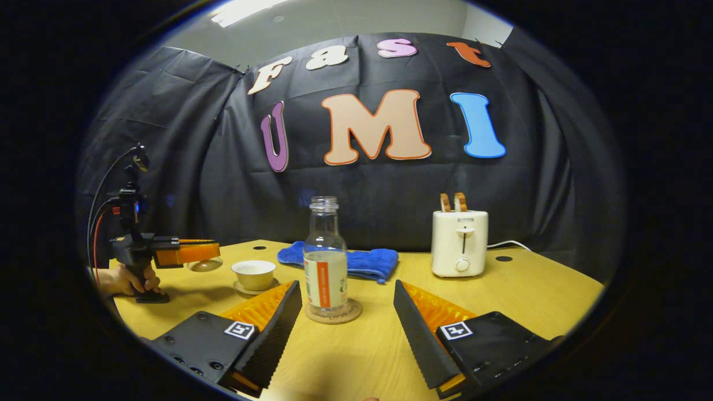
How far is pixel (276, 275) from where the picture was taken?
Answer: 15.7 inches
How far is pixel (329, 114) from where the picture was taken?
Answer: 24.6 inches
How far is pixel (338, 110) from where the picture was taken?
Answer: 24.0 inches
